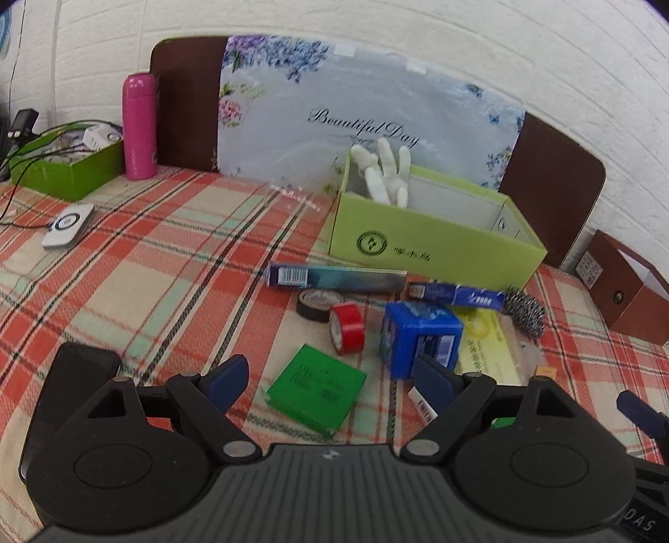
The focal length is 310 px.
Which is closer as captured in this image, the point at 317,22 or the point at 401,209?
the point at 401,209

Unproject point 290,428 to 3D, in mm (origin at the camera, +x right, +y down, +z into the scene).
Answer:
(-30, 110, 216)

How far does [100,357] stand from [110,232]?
203 millimetres

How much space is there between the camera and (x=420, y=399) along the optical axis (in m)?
0.240

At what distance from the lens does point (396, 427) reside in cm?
22.9

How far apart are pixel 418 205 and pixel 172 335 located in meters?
0.401

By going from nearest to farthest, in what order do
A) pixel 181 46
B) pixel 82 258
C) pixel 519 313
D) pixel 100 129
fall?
pixel 82 258 < pixel 519 313 < pixel 181 46 < pixel 100 129

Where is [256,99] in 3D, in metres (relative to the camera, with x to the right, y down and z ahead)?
(-0.116, -0.289, 0.418)

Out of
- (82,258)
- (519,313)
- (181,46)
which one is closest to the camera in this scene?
(82,258)

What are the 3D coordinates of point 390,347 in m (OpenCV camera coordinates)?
(0.050, 0.053, 0.248)

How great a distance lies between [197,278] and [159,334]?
0.267ft

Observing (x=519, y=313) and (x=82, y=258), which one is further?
(x=519, y=313)

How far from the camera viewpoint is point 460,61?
1.153 feet

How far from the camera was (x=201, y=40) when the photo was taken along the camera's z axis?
362mm

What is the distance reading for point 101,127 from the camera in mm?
436

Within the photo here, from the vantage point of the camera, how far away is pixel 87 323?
0.233m

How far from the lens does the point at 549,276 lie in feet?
1.485

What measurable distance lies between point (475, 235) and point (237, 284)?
0.887 feet

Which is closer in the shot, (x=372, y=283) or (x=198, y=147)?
(x=372, y=283)

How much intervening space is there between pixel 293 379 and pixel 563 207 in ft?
1.752

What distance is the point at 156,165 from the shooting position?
0.482 m

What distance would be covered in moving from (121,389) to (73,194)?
48.3 centimetres

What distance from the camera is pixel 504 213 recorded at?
0.448 meters
